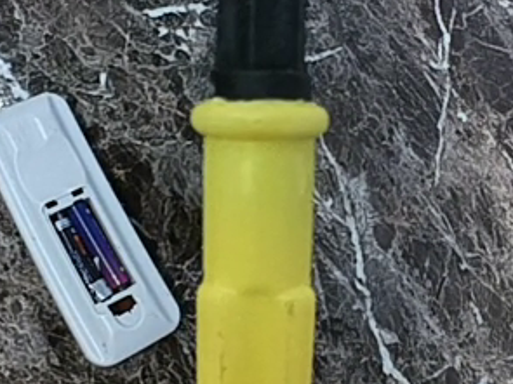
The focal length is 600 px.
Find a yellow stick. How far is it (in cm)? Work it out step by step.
Position in the image: (256, 303)
Edges: (199, 329), (313, 329)
Apparent size = 313 - 199 = 114 px
Physical size ≈ 1.6 cm
Depth = focal length * physical size / apparent size = 600 * 1.6 / 114 = 8.4 cm
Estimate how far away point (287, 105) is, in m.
0.08
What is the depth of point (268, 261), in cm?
7.8
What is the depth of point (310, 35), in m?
0.38
